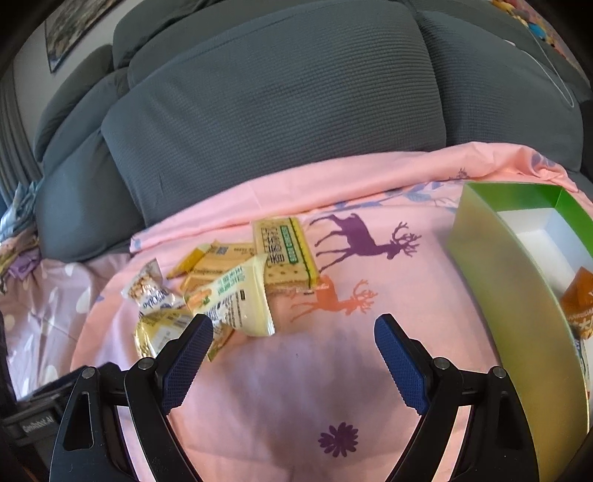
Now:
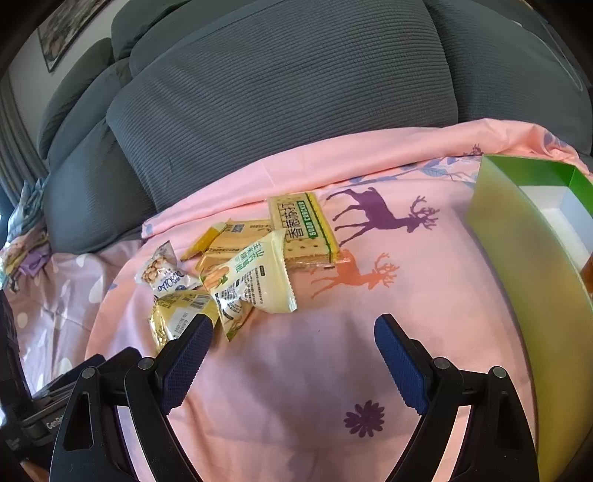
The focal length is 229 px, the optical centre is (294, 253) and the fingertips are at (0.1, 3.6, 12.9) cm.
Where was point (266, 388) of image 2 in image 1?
[245, 408]
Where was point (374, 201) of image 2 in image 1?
[356, 227]
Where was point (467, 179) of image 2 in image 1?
[451, 204]
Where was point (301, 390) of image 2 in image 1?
[278, 411]
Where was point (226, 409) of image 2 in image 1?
[206, 426]
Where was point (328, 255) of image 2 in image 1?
[308, 281]
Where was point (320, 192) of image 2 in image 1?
[303, 217]
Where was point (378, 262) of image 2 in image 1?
[357, 288]
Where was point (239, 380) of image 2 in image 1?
[219, 399]
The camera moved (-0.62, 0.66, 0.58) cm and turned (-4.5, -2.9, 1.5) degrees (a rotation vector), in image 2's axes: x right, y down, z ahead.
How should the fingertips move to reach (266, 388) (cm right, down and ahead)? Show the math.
In image 1: (245, 408)
Lens distortion: too large to triangulate
Estimated depth: about 14.1 cm
Right of the camera: about -2.0 cm
Down from the camera: about 9.6 cm
Offset = (right, down, depth) - fingertips = (-2.0, 9.6, 14.1) - (0.1, 3.6, 12.9) = (-2.1, 6.0, 1.2) cm
Is that point where the fingertips would close? no
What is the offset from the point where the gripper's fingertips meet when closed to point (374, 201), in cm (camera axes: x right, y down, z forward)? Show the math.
In image 1: (356, 227)
Lens distortion: small
With the camera's turn undone = (356, 227) rotated by (4.5, 2.9, -1.5) degrees = (369, 206)
Parallax in x = 369 - 374 = -5 px, too small to triangulate
Estimated depth: about 23.4 cm
Right of the camera: about 8.7 cm
Down from the camera: about -5.6 cm
Offset = (right, down, depth) - fingertips = (8.7, -5.6, 23.4) - (0.1, 3.6, 12.9) = (8.6, -9.2, 10.5) cm
Is that point where the fingertips would close? no
